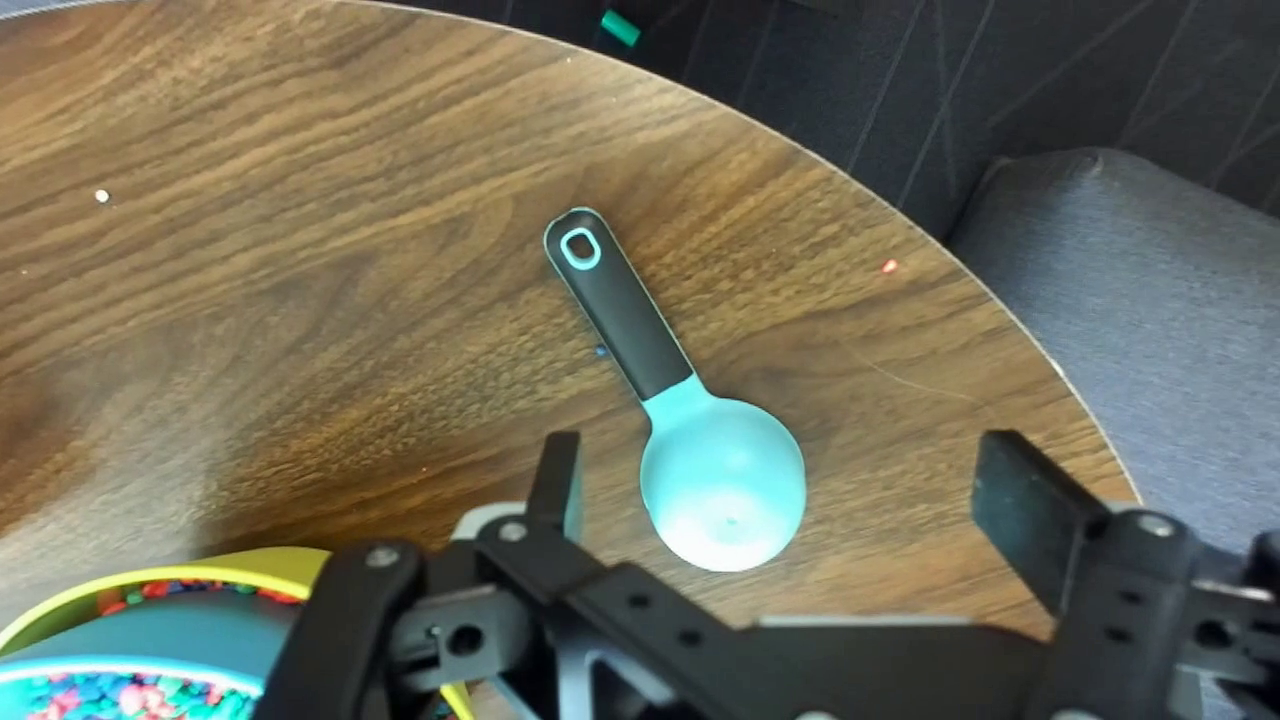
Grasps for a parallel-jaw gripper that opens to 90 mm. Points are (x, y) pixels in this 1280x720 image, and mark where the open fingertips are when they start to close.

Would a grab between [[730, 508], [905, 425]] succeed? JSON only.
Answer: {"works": false, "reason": "finger_hits_object"}

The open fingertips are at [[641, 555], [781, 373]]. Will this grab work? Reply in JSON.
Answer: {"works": true}

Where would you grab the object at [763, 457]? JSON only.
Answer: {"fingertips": [[632, 509], [797, 413]]}

